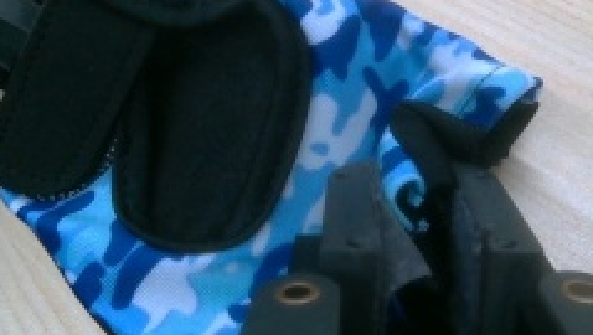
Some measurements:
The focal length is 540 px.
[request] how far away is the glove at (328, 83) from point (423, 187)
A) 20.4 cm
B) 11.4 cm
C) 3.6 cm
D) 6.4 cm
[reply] C)
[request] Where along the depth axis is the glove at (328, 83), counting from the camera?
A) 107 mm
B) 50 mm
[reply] A)
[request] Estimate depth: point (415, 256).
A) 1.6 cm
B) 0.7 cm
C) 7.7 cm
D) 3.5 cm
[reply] C)
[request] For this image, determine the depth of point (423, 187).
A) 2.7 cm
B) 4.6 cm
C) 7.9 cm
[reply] C)
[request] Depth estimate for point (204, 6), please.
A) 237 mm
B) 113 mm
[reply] B)
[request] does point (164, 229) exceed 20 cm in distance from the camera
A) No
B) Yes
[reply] A)
